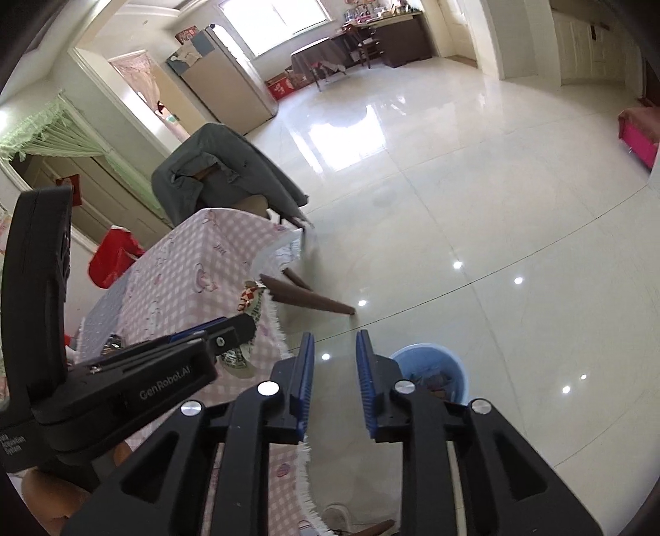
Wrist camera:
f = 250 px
Q: Out of the spot at 431,188 and the spot at 366,491, which is closer in?
A: The spot at 366,491.
Q: Out of the spot at 238,218 and the spot at 262,342, which is closer in?
A: The spot at 262,342.
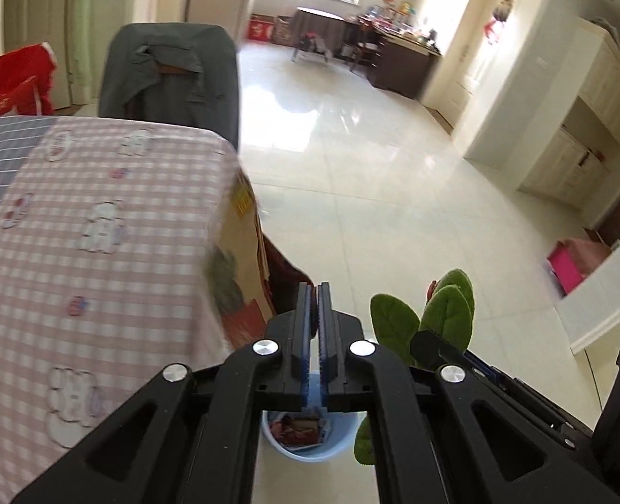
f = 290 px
Q: Out of the spot at 300,8 and the spot at 444,91, which is closer in?
A: The spot at 300,8.
Q: Out of the spot at 510,373 and the spot at 189,52, which is closer in?
A: The spot at 189,52.
